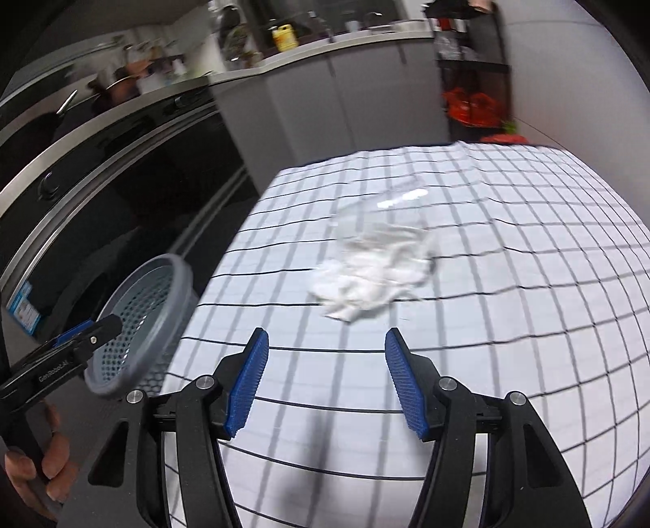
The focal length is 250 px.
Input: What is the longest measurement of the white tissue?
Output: Best guess, 12.0 centimeters.
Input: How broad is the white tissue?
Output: The white tissue: about 6.2 centimeters.
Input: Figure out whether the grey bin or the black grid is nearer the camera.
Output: The nearer one is the black grid.
